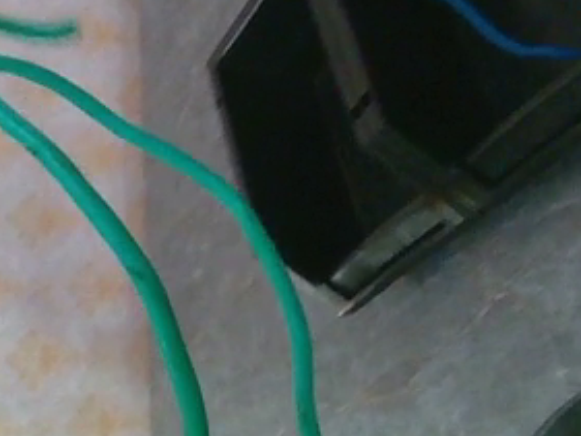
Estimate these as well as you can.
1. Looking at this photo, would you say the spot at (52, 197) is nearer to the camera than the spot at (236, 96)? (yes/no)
no
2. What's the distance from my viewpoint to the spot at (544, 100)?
about 347 mm
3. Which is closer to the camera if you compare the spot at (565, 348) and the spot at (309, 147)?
the spot at (565, 348)
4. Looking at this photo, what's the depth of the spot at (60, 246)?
about 830 mm
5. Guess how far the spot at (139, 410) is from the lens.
about 850 mm
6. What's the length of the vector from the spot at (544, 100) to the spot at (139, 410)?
about 622 mm
